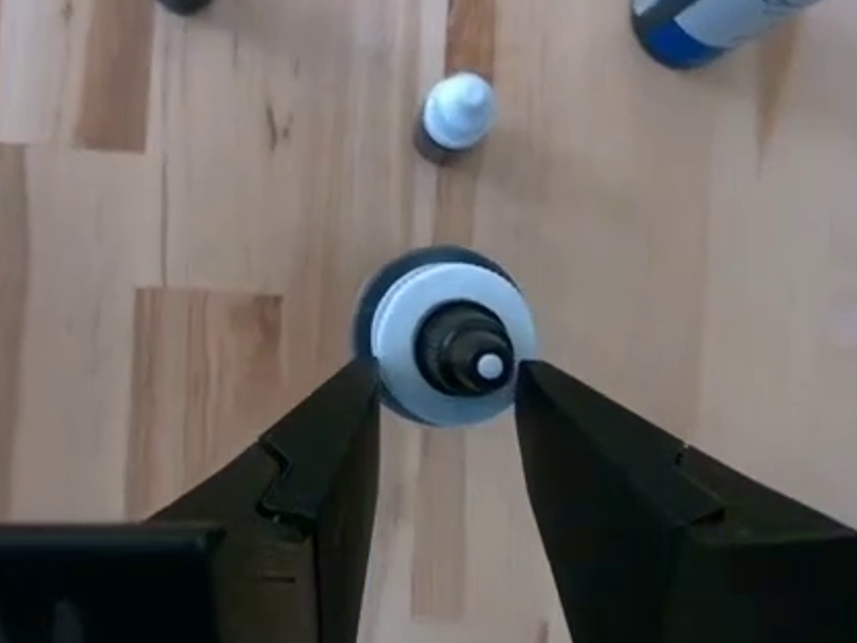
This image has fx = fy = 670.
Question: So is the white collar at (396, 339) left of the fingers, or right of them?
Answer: Hmm, left.

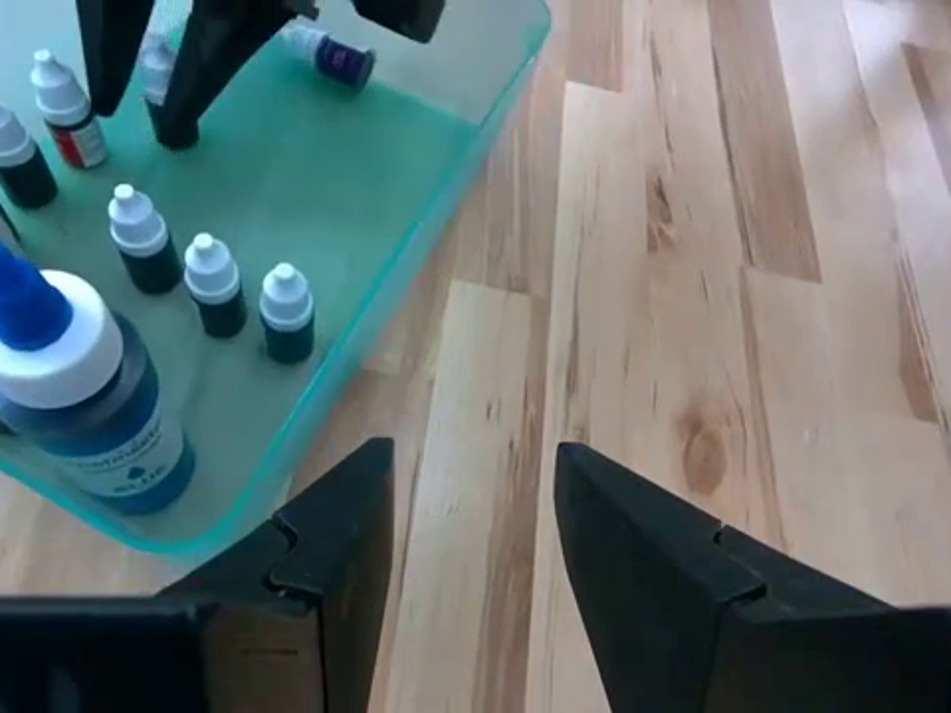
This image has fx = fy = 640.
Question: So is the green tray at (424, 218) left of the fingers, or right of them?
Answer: Hmm, left.

